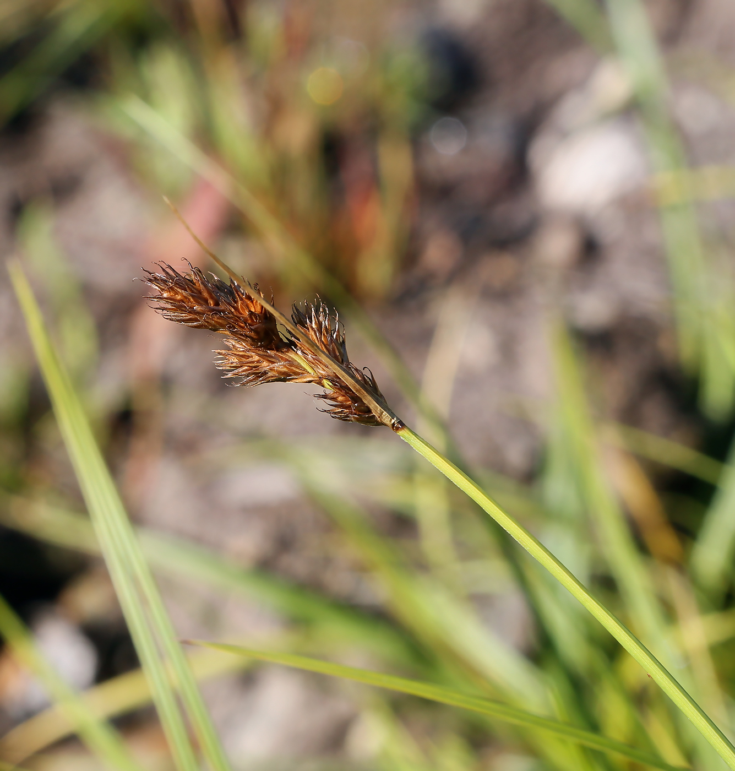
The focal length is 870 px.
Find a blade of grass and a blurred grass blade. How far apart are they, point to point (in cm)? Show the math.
Blade of grass: pixel (664, 452), depth ≈ 11.5 cm
Blurred grass blade: pixel (606, 501), depth ≈ 9.0 cm
Offset across the image ≈ 1.5 cm
Depth offset = 11.5 − 9.0 = 2.5 cm
Distance = √(offset across the image² + depth offset²) = √(1.5² + 2.5²) = 2.9 cm
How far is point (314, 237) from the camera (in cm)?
14.0
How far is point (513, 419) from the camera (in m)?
0.124
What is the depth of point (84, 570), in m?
0.135
